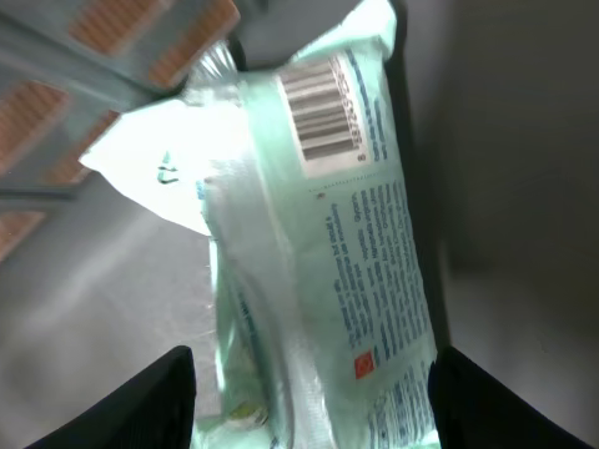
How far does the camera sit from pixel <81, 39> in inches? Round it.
about 3 in
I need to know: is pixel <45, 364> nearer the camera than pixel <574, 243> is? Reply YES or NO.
NO
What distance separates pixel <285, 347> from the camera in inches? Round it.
about 3 in
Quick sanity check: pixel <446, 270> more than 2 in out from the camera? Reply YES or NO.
YES
